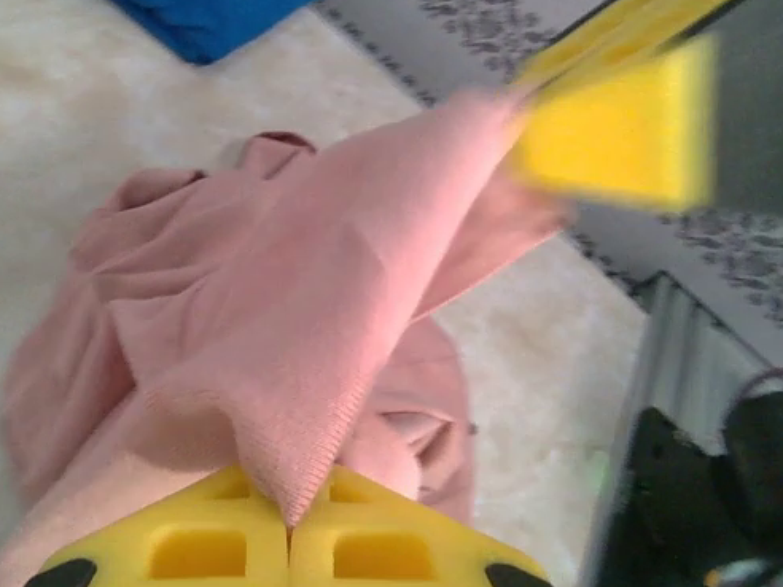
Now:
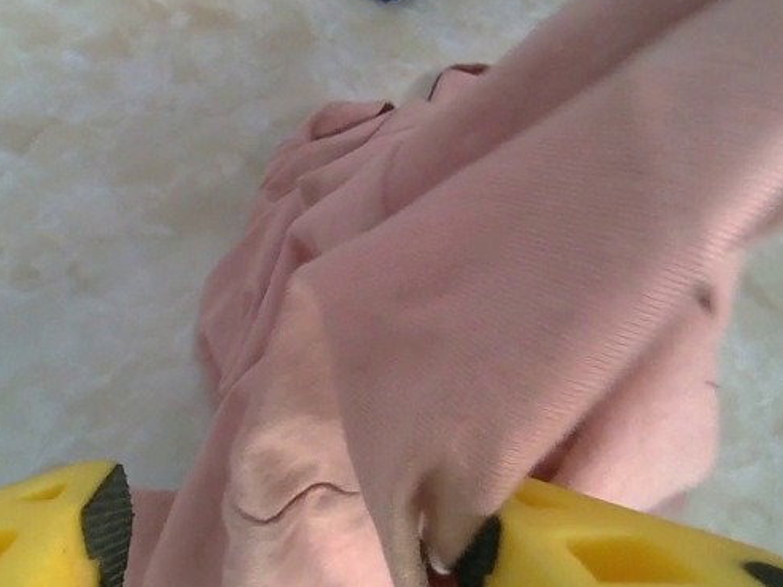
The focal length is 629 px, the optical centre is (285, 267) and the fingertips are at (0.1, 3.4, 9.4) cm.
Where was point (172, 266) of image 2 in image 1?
out of view
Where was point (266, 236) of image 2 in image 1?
[76, 312]
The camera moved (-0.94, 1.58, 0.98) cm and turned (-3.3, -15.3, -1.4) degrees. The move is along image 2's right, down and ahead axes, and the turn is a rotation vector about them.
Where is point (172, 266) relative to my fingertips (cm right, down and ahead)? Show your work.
In image 1: out of view, so can't triangulate
Estimated depth ≈ 32.2 cm
Right of the camera = (x - centre x) · depth / focal length = (172 - 285) · 32.2 / 629 = -5.8 cm
Down from the camera = (y - centre y) · depth / focal length = (266 - 267) · 32.2 / 629 = -0.1 cm
From the fingertips = (right, down, depth) - fingertips = (-5.8, -0.1, 32.2) - (0.1, 3.4, 9.4) = (-5.9, -3.5, 22.8) cm
Is that point where the fingertips would close? no
